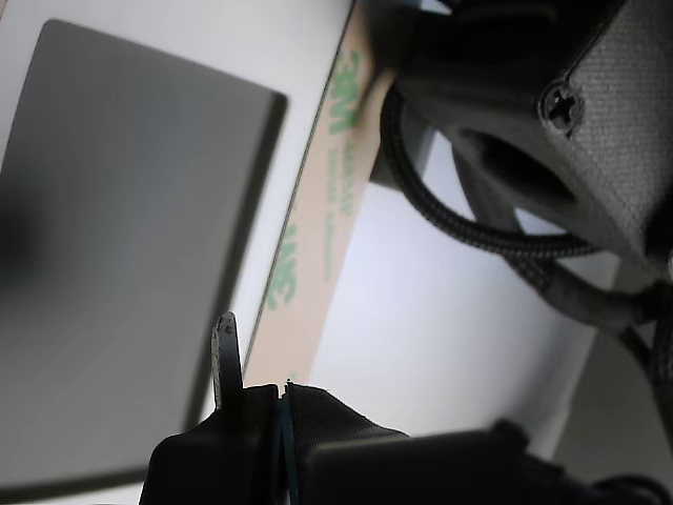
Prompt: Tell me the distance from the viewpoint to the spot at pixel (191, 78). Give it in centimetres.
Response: About 15.5 centimetres.

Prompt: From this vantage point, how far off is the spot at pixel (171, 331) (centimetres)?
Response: About 17.7 centimetres.

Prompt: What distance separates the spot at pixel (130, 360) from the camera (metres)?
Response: About 0.169 metres.

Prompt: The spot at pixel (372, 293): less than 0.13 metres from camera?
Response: No.

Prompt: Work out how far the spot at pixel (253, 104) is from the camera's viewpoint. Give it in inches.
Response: About 6.8 inches.

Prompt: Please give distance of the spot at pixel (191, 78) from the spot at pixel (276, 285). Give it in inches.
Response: About 2.7 inches.

